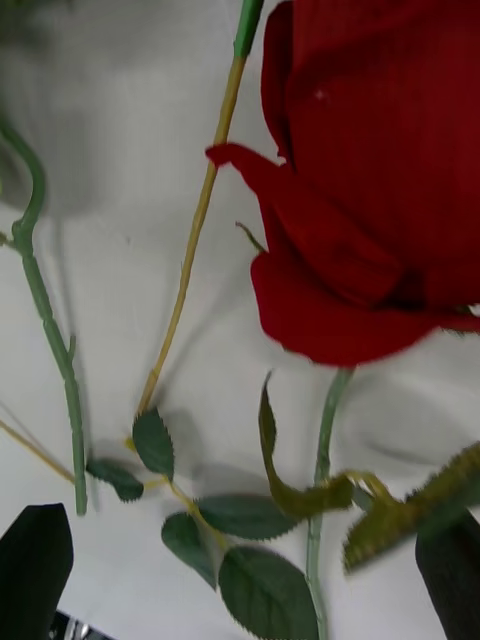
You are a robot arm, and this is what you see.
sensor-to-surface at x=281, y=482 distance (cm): 16.2
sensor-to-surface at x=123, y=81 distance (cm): 12.9
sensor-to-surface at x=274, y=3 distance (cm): 10.6
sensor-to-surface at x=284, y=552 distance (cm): 18.6
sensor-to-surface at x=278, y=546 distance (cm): 18.6
